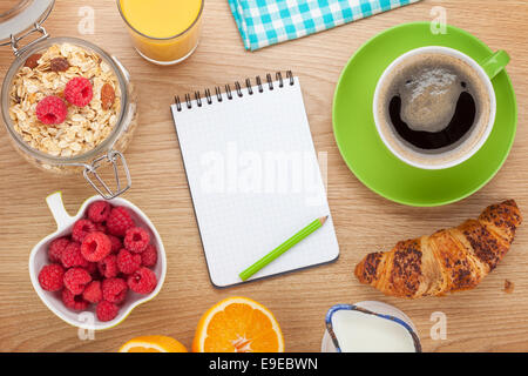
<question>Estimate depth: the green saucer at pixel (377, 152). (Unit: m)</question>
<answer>Approximately 0.69 m.</answer>
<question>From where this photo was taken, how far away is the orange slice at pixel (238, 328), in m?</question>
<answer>Somewhere near 0.67 m.</answer>
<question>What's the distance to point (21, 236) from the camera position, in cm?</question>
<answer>I'd say 70 cm.</answer>
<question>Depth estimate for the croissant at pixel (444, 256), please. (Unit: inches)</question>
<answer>The croissant at pixel (444, 256) sits about 27 in away.</answer>
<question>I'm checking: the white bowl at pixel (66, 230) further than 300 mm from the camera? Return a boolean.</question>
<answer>true</answer>
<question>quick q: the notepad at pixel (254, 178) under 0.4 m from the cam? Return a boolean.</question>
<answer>false</answer>
